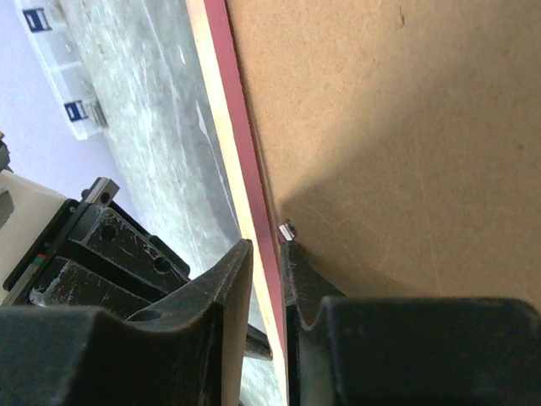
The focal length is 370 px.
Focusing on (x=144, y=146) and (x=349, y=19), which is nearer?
(x=349, y=19)

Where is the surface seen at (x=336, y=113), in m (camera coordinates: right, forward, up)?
(0.018, 0.102, 0.025)

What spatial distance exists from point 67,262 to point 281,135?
116 mm

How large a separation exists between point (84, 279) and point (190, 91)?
11.5 cm

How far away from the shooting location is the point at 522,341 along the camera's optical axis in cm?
3.1

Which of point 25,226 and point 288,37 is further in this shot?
point 25,226

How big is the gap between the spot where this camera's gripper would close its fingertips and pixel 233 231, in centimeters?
10.1

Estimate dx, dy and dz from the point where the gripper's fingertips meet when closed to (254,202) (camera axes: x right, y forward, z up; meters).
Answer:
(-0.006, 0.004, 0.018)

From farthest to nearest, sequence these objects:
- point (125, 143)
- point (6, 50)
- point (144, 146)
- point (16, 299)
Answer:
point (6, 50) → point (125, 143) → point (144, 146) → point (16, 299)

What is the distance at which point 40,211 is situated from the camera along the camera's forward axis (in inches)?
7.03

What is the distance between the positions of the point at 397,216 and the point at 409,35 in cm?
4.5

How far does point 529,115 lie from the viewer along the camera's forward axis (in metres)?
0.061

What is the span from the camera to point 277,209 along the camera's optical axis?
5.90 inches

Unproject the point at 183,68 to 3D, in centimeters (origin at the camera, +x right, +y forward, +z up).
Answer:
(-4.9, 20.6, 7.6)

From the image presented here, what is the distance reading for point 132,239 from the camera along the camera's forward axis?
0.188 m

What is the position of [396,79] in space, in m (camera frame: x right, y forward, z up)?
(0.028, 0.081, 0.028)

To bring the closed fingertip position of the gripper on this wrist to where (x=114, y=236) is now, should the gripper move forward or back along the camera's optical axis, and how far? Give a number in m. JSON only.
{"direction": "forward", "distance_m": 0.033}

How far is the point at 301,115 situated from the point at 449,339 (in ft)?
0.301

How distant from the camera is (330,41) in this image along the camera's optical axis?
0.092 metres

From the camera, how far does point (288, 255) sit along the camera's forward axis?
120 mm

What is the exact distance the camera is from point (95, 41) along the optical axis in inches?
15.18

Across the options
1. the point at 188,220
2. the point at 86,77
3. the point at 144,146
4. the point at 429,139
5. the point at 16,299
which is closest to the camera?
the point at 429,139

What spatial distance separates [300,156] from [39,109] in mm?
647

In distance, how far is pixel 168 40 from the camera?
209 mm

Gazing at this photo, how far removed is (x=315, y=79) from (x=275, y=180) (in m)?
0.049

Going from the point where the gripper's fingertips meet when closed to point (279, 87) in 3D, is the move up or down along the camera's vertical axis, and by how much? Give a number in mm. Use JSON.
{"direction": "up", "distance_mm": 55}

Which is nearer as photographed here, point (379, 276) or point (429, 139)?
point (429, 139)
